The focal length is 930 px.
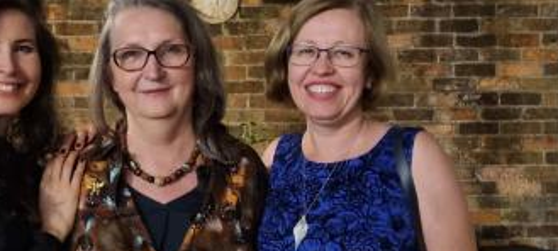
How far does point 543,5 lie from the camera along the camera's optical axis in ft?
16.2

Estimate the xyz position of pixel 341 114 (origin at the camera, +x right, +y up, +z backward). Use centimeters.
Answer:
(13, 2, -192)

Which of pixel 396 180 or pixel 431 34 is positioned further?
pixel 431 34

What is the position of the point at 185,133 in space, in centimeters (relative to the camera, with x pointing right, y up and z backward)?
(-19, -2, -190)

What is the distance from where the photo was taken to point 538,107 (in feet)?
16.2

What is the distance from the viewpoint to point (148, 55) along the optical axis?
5.88 feet

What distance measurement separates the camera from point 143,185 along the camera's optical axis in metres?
1.82

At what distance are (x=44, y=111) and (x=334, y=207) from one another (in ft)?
2.02

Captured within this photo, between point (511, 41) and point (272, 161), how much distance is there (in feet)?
10.3

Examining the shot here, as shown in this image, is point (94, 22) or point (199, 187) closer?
point (199, 187)

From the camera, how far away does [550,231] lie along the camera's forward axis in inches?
196

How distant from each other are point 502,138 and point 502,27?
57 centimetres

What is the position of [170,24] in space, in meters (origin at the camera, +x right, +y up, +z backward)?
(-0.21, 0.20, -1.82)

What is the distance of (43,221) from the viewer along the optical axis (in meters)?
1.72

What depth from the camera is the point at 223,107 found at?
1936 mm

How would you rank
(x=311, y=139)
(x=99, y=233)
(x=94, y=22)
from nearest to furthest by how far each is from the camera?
(x=99, y=233), (x=311, y=139), (x=94, y=22)

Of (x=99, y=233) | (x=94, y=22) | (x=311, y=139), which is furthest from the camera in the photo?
(x=94, y=22)

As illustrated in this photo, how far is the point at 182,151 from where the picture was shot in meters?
1.88

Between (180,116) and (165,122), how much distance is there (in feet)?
0.13

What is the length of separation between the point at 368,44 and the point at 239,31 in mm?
2901

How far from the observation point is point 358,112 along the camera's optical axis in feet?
6.45

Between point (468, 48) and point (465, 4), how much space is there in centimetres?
23
